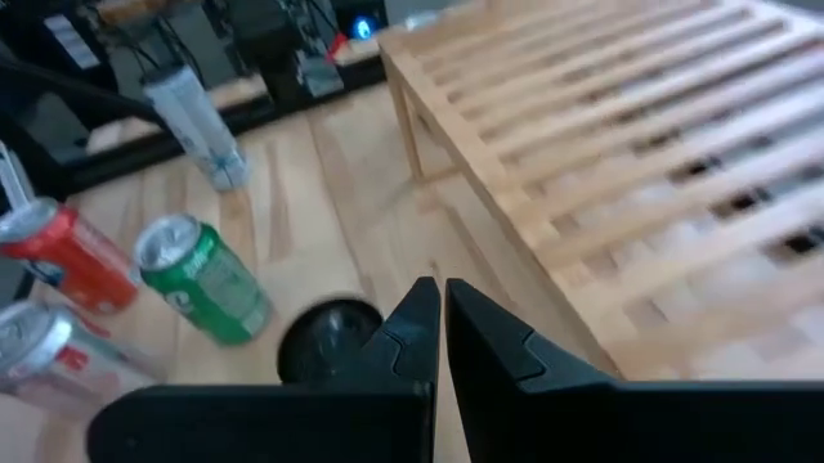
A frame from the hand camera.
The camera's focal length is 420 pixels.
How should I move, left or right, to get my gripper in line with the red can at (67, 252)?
left

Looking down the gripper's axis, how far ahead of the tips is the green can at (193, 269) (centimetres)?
18.6cm

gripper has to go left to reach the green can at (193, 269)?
yes

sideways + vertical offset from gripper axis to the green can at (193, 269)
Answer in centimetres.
left 17.4cm, then down 8.4cm

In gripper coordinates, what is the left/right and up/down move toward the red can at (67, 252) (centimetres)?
left 32.9cm, then down 10.1cm

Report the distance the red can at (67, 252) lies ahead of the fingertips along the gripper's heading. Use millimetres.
254mm

